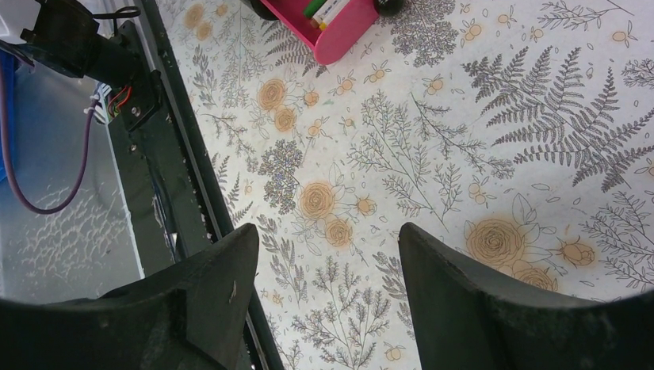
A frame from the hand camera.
the pink tray at [339, 30] or the surface at [212, 254] nearer camera: the surface at [212, 254]
more remote of the surface at [175, 105] and the surface at [420, 322]: the surface at [175, 105]
the surface at [596, 148] depth estimate: 259 mm
the surface at [632, 64] observed depth: 259 mm
the surface at [82, 345] depth (from camera): 50 mm
measured depth of the surface at [607, 154]: 255 mm
